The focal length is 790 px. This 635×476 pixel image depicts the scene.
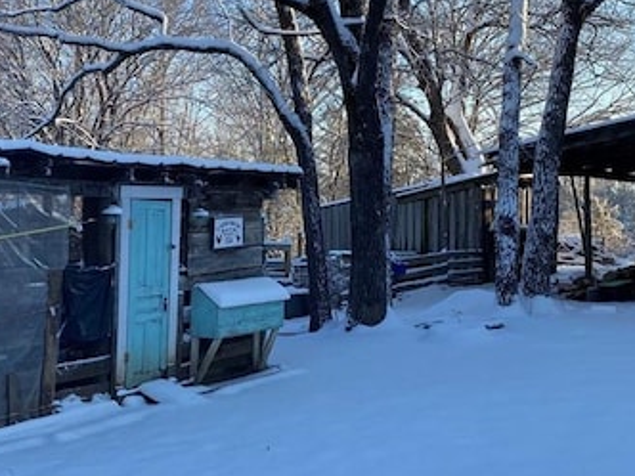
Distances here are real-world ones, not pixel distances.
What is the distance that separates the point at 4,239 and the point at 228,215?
2972mm

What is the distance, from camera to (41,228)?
6.53 m

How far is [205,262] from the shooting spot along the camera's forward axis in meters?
8.41

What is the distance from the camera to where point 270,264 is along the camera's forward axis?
18.4m

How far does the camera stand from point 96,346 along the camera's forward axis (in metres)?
7.35

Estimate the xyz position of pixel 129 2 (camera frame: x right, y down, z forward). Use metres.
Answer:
(-2.71, -3.38, 11.11)

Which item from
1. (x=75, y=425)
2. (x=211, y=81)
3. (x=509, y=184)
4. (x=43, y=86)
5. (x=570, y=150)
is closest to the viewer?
(x=75, y=425)

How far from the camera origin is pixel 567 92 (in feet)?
39.5

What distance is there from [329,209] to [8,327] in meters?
13.9

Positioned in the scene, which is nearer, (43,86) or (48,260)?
(48,260)

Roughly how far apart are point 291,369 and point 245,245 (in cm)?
149

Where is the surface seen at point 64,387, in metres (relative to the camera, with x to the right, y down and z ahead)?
(-2.24, 1.31, 6.91)

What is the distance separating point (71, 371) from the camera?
272 inches

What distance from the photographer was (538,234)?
12.0 meters

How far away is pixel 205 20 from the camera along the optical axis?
72.7 feet

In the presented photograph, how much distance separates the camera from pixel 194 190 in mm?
8299

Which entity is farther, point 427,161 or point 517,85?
point 427,161

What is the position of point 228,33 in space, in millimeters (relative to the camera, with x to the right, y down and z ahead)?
(-1916, -4397, 16732)

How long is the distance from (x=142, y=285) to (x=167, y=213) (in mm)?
795

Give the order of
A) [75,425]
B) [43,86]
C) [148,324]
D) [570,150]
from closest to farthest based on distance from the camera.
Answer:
[75,425], [148,324], [570,150], [43,86]

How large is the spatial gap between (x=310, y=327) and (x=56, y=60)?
1310 cm

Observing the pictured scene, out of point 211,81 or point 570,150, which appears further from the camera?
point 211,81

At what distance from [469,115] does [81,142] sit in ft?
40.6
